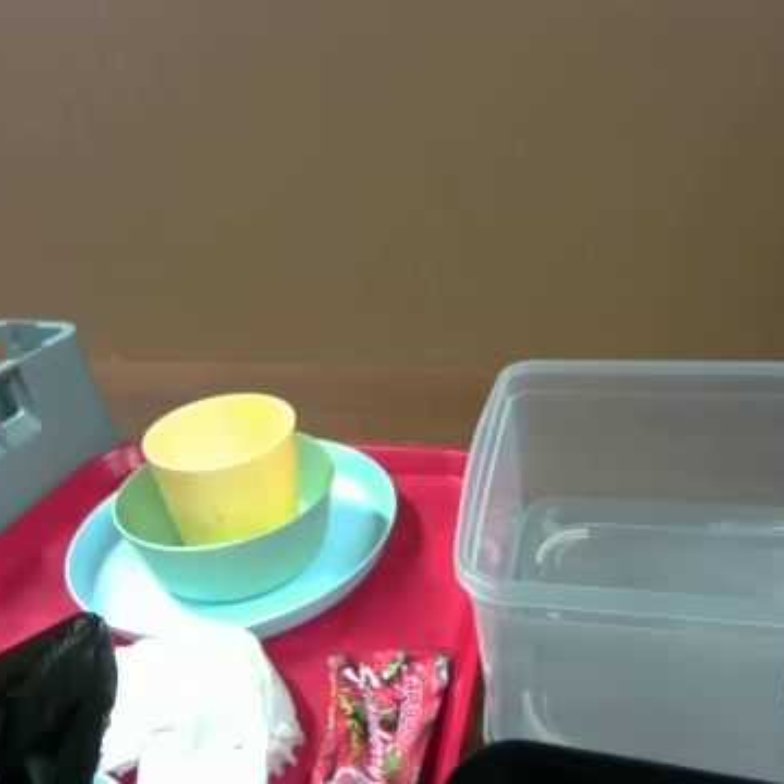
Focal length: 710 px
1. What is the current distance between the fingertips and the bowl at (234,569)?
~10.7 inches
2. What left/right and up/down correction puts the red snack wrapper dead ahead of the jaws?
left 1.1 inches, down 6.9 inches
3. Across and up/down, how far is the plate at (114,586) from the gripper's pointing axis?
left 7.3 inches, down 7.3 inches
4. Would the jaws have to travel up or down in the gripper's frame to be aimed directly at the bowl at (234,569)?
down
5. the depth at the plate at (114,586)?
~15.0 inches
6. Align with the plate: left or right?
left
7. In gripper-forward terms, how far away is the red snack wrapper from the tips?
~6.1 inches
